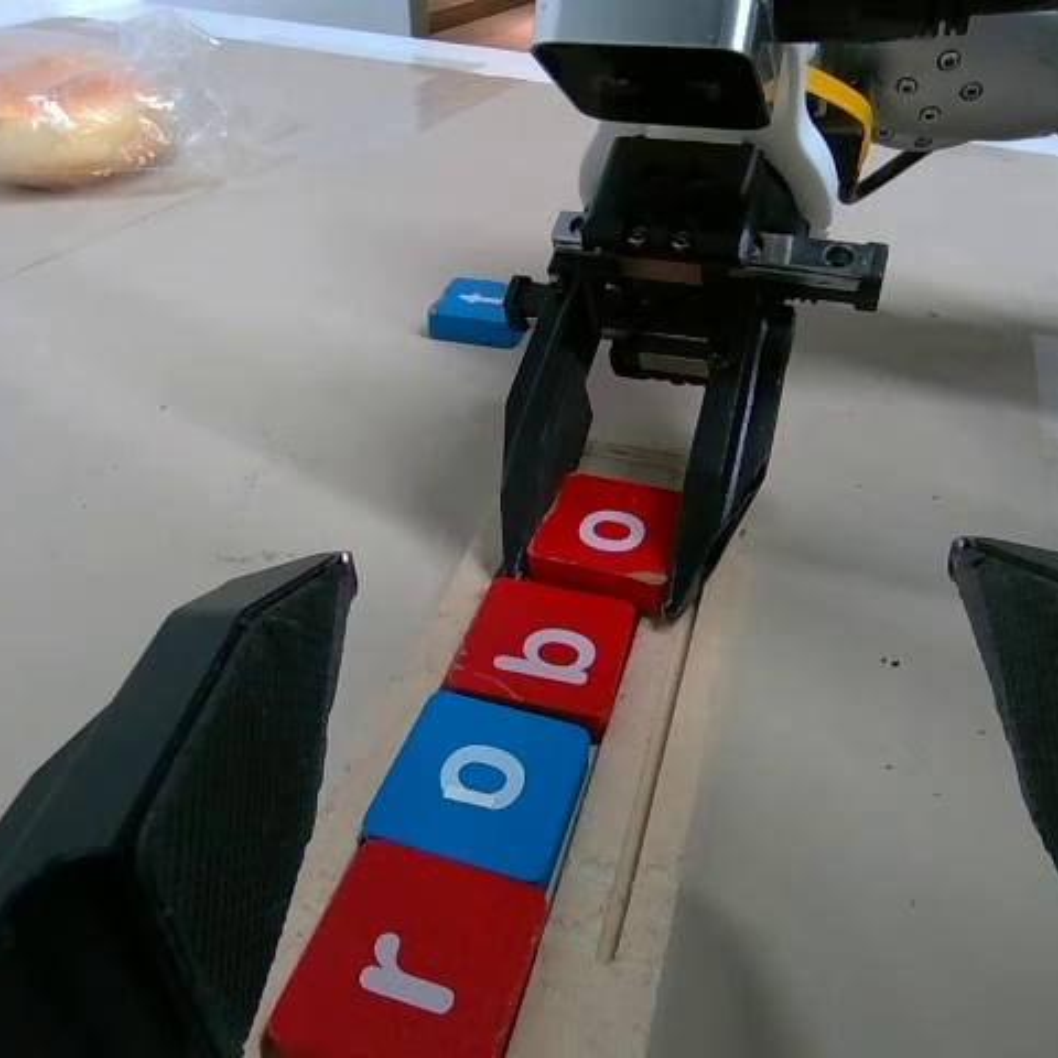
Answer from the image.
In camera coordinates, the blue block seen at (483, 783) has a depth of 5.1 inches.
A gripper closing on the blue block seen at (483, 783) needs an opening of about 1.1 inches.
